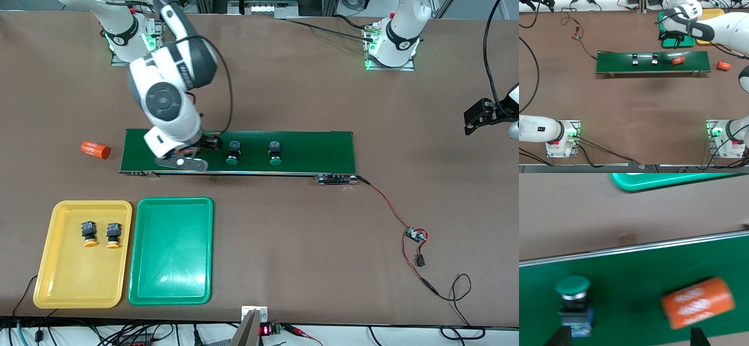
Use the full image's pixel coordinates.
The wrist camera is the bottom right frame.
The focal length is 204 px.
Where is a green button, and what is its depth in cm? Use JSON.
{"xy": [573, 299], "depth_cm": 25.7}
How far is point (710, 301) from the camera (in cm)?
26.1
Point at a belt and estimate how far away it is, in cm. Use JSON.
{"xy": [634, 284], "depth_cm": 27.6}
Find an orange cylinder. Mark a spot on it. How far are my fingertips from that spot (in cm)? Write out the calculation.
Where the fingertips would meet: pixel (633, 332), depth ≈ 16.4 cm
Orange cylinder: pixel (698, 302), depth ≈ 26.1 cm
Ahead = object depth − fingertip depth = 26.1 − 16.4 = 9.7 cm
Right of the fingertips ≈ 7.8 cm
Down from the fingertips ≈ -0.4 cm
Distance = √(ahead² + right² + down²) = √(9.7² + 7.8² + (-0.4)²) = 12.5 cm
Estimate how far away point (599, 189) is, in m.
0.304
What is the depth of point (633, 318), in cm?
29.0
